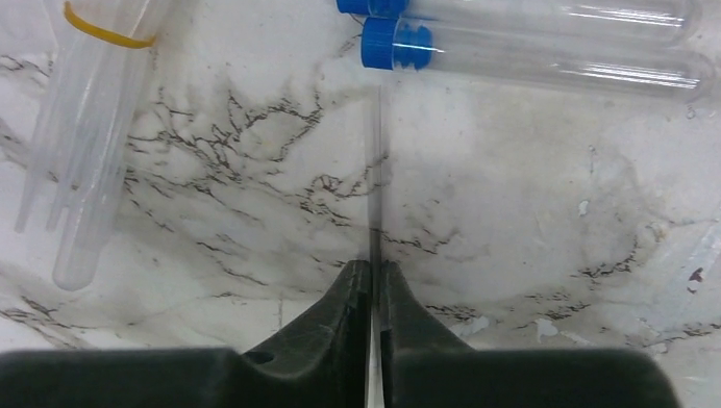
Depth reading at the point at (716, 390)?
A. 0.134 meters
B. 0.067 meters
=> A
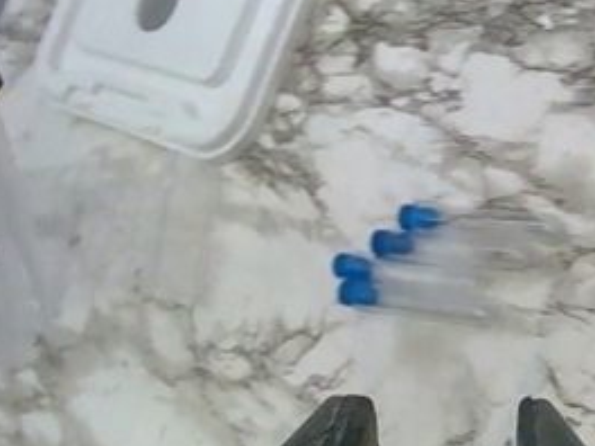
Depth reading at the point at (116, 426)?
A. 0.571 meters
B. 0.401 meters
=> A
